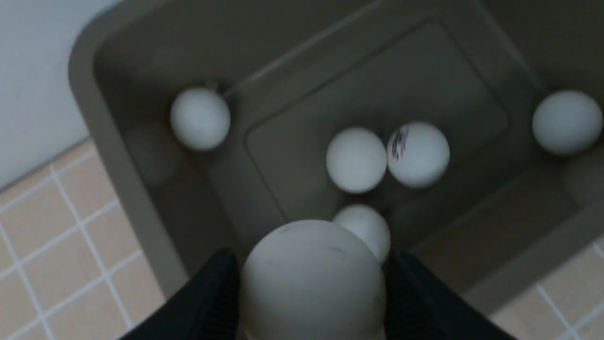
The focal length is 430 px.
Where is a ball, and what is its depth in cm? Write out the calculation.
Position in the image: (567, 118)
Edge pixels: (567, 90), (567, 155)
Size in the image = 155 - 90 = 65 px
Actual size ≈ 4.2 cm
Depth = focal length * actual size / size in the image = 430 * 4.2 / 65 = 27.8 cm
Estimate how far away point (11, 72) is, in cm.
22.9
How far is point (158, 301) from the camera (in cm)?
28.3
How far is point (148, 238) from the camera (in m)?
0.204
